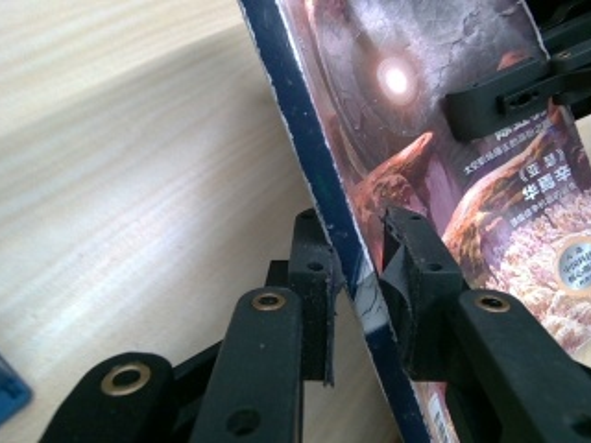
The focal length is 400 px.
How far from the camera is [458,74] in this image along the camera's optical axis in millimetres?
169

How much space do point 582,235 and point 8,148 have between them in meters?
0.28

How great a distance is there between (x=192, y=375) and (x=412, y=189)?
0.403 feet

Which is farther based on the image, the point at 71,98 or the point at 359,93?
the point at 71,98

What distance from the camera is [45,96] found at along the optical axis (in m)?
0.22

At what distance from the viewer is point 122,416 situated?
0.05 metres

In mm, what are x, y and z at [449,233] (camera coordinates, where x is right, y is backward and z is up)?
(67, -170, -5)

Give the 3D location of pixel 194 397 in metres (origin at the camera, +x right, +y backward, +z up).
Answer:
(-0.016, -0.067, -0.029)

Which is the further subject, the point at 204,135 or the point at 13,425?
the point at 204,135

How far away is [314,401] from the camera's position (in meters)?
0.16

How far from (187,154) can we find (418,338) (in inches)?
6.81

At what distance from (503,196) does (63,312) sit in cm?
19.2

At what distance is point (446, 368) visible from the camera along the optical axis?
7.6 cm

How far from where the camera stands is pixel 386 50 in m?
0.16

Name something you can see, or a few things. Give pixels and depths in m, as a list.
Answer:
- magazine (451, 139): 0.171 m

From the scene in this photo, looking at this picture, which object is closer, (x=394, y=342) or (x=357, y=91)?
(x=394, y=342)

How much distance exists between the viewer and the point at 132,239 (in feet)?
0.61

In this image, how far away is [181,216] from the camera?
0.20m
